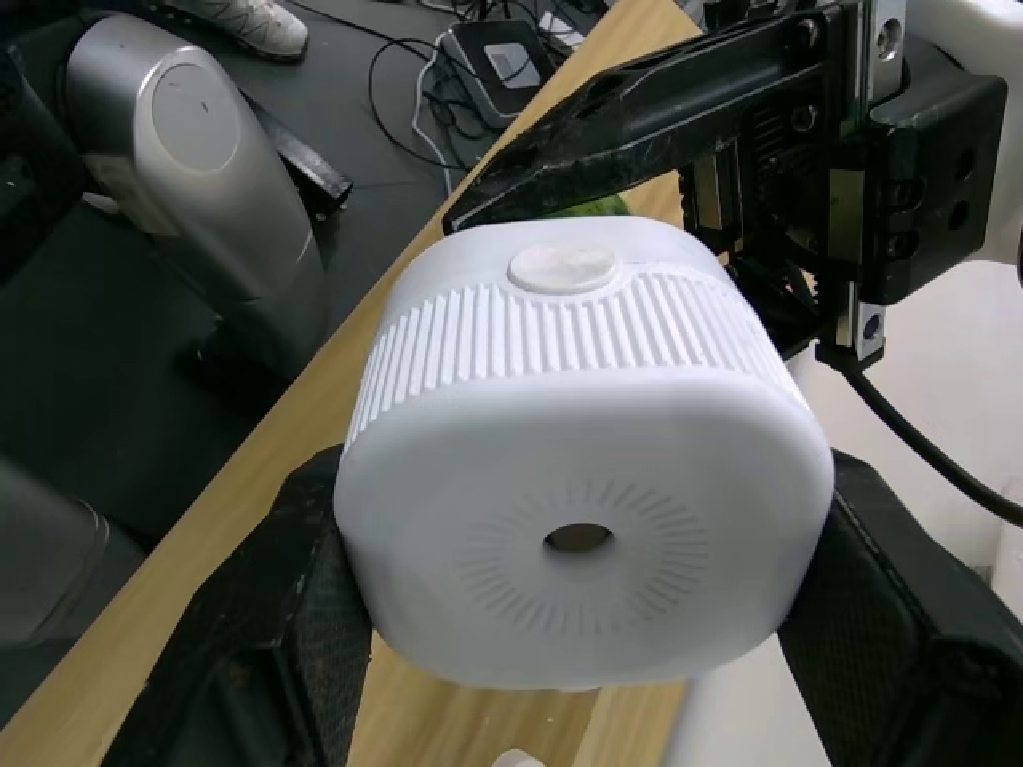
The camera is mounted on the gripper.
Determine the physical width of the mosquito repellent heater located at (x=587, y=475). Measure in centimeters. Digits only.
5.4
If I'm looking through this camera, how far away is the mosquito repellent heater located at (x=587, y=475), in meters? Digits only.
0.069
